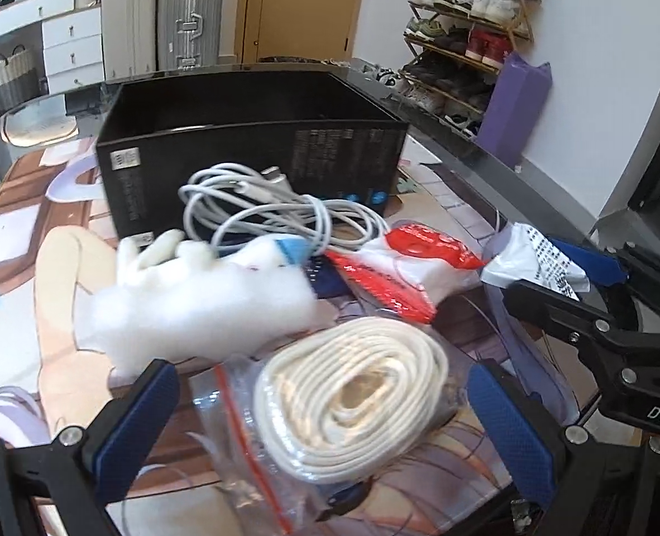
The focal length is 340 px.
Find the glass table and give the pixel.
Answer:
[443,159]

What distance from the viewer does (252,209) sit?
5.94 inches

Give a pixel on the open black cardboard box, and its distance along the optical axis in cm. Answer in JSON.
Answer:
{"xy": [249, 137], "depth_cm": 15.7}

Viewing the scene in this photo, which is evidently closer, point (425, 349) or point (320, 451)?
point (320, 451)

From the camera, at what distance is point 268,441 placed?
0.368 feet

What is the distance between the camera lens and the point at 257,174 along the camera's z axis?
0.163 m

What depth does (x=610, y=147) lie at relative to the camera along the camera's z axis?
3.331ft

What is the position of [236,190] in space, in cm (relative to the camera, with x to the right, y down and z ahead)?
(-4.3, -3.6, 15.1)

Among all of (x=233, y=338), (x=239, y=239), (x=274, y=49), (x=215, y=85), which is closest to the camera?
(x=233, y=338)

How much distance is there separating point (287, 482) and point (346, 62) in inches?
104.71

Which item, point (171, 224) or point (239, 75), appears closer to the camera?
point (171, 224)

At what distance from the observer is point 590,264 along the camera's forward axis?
158 millimetres

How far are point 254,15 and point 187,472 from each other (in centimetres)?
253.4

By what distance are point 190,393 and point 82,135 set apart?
12.87 inches

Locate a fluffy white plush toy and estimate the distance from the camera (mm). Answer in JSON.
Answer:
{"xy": [199, 304], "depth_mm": 123}

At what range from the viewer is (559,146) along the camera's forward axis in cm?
124.2

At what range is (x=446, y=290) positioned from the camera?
0.540 ft

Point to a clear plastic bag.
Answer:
(354, 405)

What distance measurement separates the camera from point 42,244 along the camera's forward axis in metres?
0.169

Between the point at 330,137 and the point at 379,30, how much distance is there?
8.115 ft

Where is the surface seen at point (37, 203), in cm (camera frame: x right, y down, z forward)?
(-23.1, -5.0, 19.5)
